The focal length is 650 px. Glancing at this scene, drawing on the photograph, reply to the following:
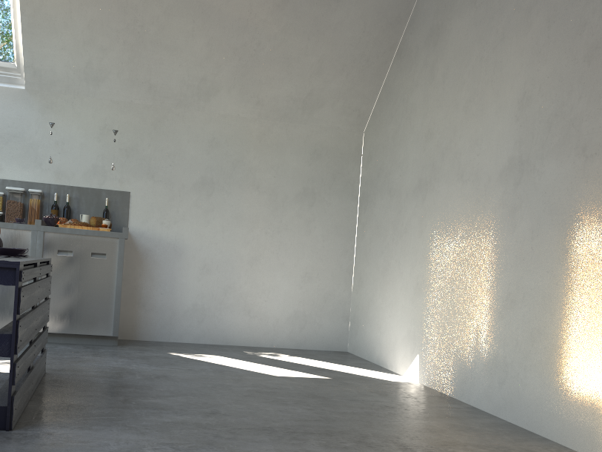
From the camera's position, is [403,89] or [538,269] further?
[403,89]

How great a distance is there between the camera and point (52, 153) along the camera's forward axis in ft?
20.3

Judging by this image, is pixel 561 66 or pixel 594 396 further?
pixel 561 66

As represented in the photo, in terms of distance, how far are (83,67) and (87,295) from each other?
215 centimetres

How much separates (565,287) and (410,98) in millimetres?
2739

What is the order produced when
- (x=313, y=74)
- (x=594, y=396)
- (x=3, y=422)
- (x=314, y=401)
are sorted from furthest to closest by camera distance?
1. (x=313, y=74)
2. (x=314, y=401)
3. (x=594, y=396)
4. (x=3, y=422)

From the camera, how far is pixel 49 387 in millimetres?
3856

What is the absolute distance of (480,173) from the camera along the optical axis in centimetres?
479

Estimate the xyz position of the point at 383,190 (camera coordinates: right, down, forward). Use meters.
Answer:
(0.80, -0.34, 6.45)

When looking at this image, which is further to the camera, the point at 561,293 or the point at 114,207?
the point at 114,207

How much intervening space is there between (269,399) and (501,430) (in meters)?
1.42

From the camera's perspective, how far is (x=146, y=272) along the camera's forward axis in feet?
21.0

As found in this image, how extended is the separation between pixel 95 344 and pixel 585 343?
4.08 m

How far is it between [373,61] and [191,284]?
9.37 feet

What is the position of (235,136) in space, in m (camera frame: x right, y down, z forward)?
(-0.67, -0.91, 6.70)

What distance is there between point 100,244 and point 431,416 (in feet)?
10.7

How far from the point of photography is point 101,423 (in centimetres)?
315

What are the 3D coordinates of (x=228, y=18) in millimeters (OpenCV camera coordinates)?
(-644, -1869, 5962)

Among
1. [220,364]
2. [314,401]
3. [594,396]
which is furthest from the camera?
[220,364]

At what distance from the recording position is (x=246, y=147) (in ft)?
22.1

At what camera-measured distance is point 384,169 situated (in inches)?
254

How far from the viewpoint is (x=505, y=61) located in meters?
4.64

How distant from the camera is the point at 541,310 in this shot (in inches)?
157
